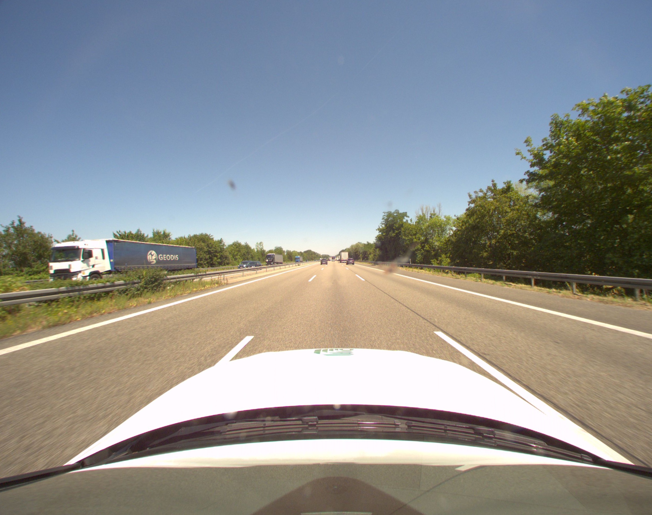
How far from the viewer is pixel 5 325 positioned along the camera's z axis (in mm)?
5536

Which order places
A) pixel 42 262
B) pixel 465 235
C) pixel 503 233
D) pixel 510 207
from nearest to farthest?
pixel 503 233 < pixel 510 207 < pixel 465 235 < pixel 42 262

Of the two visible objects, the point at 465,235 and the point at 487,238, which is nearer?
the point at 487,238

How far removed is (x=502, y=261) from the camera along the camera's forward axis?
19.9 metres

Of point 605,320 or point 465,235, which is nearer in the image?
point 605,320

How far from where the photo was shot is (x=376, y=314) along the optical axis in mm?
6496

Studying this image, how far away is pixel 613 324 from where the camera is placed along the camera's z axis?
17.3ft

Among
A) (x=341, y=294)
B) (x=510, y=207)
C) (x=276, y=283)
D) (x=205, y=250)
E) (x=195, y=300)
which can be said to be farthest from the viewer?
(x=205, y=250)

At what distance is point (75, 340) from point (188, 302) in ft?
13.7

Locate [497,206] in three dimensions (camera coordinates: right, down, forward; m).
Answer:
(13.11, -3.86, 19.15)

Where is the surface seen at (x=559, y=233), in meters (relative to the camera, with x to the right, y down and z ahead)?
(14.32, -1.36, 15.27)

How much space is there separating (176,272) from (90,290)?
16.7ft

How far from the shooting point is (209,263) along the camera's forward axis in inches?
2275

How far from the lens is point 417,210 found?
163 ft

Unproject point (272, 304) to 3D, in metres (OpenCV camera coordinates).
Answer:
(-1.96, 1.62, 8.27)

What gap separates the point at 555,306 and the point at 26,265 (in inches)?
1719

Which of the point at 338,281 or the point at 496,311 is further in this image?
the point at 338,281

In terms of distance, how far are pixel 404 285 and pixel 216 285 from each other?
10589 millimetres

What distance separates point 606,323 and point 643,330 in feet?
1.75

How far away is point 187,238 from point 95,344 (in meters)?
58.2

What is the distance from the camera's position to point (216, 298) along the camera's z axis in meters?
9.51

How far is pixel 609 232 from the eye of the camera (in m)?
11.8

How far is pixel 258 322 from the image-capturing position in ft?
19.2
